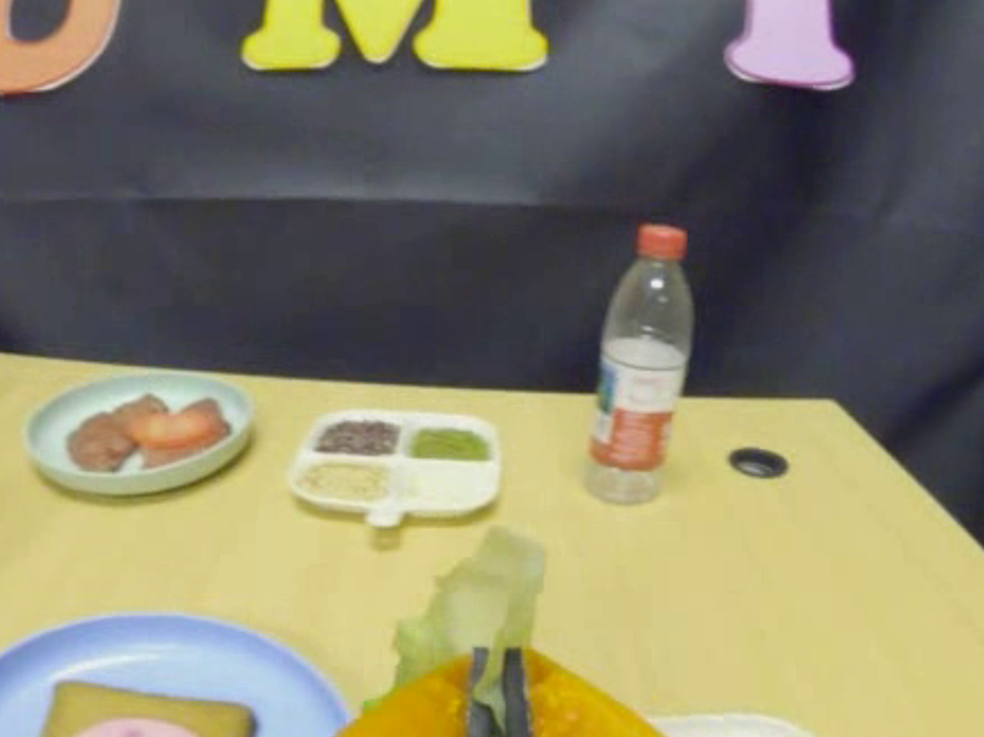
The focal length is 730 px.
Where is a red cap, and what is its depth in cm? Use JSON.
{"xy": [661, 243], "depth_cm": 50.0}
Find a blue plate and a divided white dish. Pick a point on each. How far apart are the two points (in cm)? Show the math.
Blue plate: pixel (14, 717), depth ≈ 23.5 cm
Divided white dish: pixel (398, 463), depth ≈ 55.7 cm
Gap across the image ≈ 18.0 cm
Depth gap = 55.7 - 23.5 = 32.2 cm
Distance = sqrt(gap across the image^2 + depth gap^2) = sqrt(18.0^2 + 32.2^2) = 36.9 cm
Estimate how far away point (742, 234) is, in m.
0.869
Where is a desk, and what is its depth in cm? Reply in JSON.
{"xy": [868, 596], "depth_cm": 43.9}
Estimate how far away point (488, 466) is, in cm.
56.9
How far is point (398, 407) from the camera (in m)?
0.696
